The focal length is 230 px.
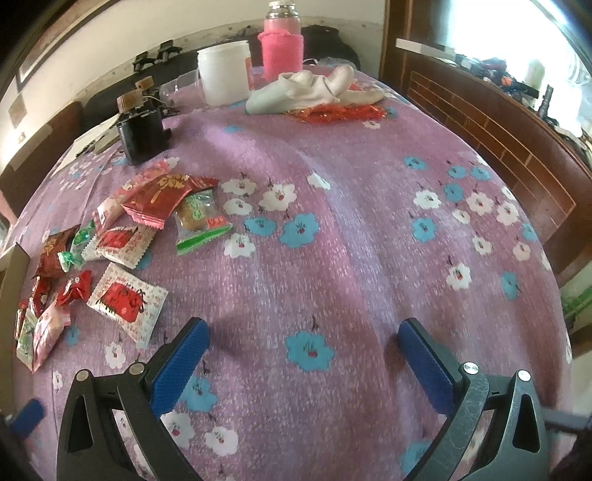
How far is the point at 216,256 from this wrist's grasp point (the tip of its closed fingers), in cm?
6.5

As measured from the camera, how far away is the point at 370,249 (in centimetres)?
13.7

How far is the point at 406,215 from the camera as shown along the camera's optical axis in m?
0.15

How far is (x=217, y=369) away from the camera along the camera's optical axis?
10.0 centimetres

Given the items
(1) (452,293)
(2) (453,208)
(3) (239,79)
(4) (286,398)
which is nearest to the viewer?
(4) (286,398)

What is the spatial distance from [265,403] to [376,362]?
0.191 feet

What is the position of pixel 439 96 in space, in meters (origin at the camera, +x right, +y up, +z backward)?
(0.574, 0.655, -0.646)

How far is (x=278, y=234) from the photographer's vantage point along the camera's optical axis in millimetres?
145

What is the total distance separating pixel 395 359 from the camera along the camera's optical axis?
0.330 ft

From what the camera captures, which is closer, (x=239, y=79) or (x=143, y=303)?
(x=143, y=303)

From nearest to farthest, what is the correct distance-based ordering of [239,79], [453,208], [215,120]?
[453,208]
[215,120]
[239,79]

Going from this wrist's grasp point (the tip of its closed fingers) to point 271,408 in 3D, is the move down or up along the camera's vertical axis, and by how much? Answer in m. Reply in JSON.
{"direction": "down", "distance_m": 0.037}

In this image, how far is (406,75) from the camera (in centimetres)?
82.4

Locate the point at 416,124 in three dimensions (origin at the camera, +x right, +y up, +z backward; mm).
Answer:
(135, 151, -209)

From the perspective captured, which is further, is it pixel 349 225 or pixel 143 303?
pixel 349 225

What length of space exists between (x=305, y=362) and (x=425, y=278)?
0.09m

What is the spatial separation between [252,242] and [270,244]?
0.037 feet

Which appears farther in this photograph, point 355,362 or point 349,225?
point 349,225

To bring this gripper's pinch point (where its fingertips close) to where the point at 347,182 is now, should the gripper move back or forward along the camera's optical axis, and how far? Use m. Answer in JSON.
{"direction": "forward", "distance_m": 0.043}

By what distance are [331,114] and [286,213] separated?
15.1cm

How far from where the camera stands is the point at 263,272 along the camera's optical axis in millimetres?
130

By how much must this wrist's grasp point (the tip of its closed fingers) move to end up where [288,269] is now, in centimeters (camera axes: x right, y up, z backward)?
(-0.8, 2.8, -0.2)

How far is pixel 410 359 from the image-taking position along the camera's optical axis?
90 millimetres

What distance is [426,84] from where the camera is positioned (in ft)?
2.28

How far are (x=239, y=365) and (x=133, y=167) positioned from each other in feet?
0.84

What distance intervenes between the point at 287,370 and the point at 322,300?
42mm

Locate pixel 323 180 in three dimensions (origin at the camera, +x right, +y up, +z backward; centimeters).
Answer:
(1.6, 5.4, -16.1)
